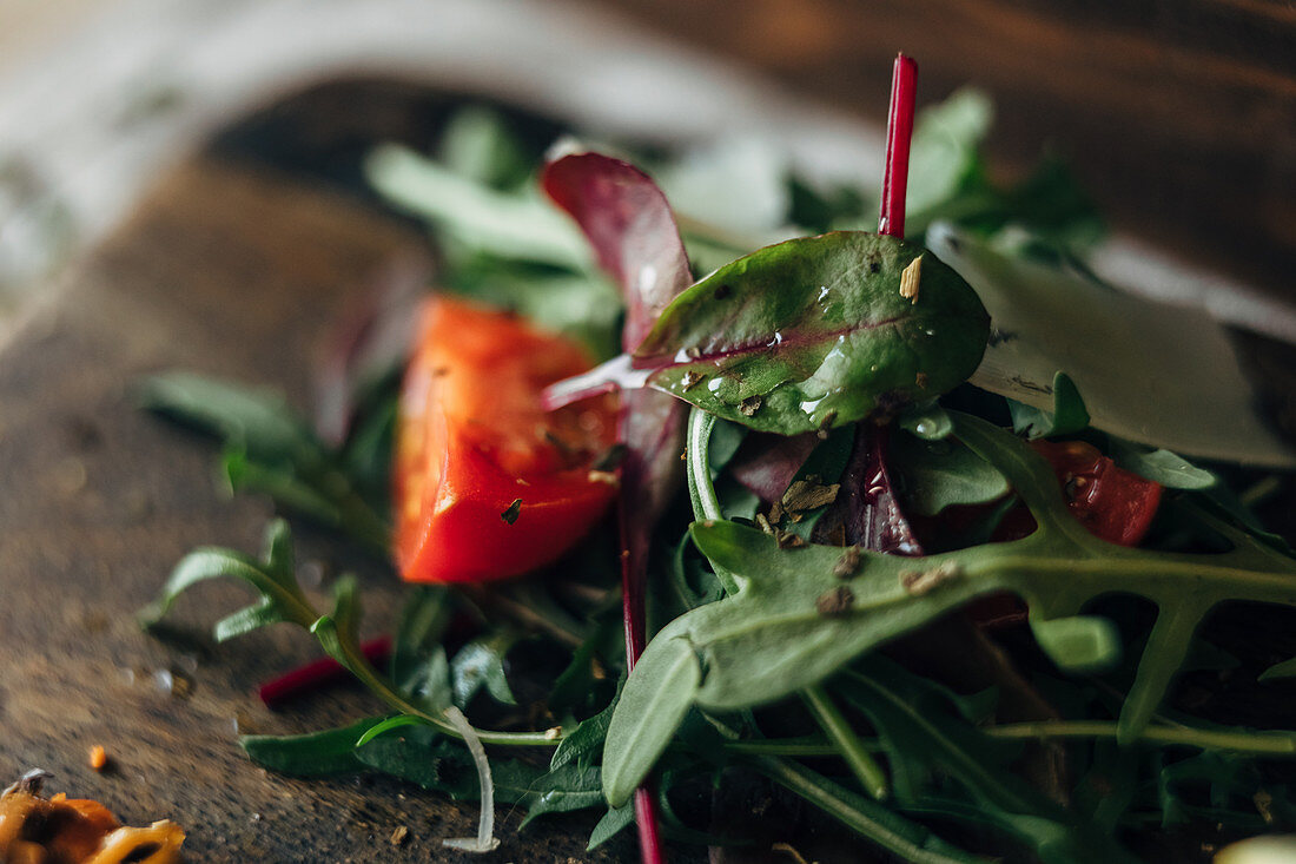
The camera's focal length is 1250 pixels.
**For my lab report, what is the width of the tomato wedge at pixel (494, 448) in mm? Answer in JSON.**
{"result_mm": 33}

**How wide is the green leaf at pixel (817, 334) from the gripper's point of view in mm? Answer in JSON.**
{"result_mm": 20}

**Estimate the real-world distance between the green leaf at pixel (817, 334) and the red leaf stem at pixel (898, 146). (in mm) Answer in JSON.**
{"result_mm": 23}

